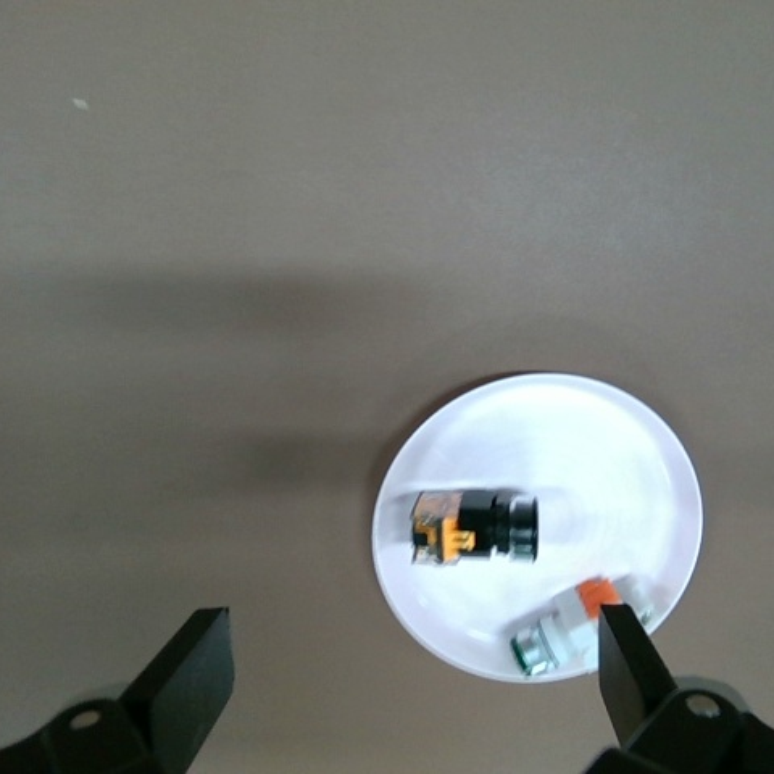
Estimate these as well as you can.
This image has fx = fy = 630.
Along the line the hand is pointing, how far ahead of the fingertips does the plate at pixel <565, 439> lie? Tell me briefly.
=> Approx. 18.8 centimeters.
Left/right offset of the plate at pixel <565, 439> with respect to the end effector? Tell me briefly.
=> For the plate at pixel <565, 439>: 7.4 centimeters right.
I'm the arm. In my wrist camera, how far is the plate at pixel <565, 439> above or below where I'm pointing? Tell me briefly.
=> Roughly 1.0 centimeters up.
